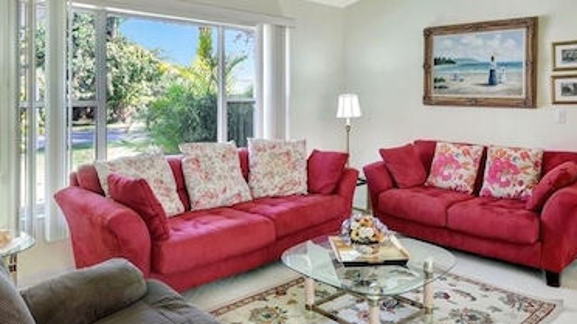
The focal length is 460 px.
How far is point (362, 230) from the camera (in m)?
2.71
